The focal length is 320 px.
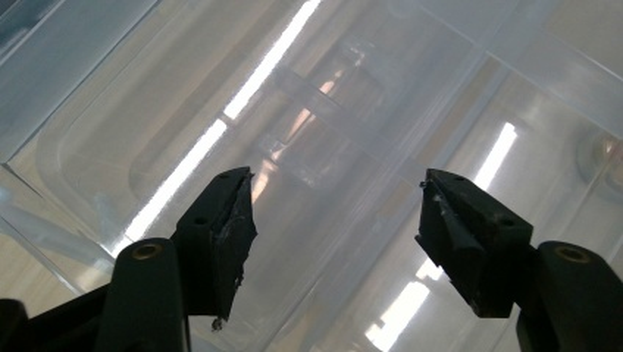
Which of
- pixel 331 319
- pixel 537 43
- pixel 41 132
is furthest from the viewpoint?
pixel 537 43

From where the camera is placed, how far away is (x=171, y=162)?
0.264 metres

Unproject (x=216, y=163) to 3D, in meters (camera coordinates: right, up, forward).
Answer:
(-0.079, 0.011, 0.265)

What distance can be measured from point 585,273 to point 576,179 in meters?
0.265

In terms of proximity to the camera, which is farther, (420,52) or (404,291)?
(420,52)

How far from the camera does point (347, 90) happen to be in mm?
278

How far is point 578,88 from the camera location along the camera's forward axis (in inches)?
11.05

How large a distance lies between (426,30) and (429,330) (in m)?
0.257

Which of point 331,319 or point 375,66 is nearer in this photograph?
point 331,319

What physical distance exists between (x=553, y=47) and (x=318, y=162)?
0.788ft

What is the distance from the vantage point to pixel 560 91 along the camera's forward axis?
280mm

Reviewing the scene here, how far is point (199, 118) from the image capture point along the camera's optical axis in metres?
0.271

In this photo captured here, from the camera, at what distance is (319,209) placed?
259 mm

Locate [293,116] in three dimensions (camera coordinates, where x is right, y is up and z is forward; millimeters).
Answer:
(-16, 51, 273)

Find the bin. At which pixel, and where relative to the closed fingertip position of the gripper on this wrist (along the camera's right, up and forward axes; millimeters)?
(222,88), offset (-87, 84, 163)

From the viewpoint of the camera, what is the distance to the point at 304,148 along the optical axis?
268 mm

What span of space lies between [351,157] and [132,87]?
0.652ft

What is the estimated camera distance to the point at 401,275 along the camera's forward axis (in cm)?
25.1
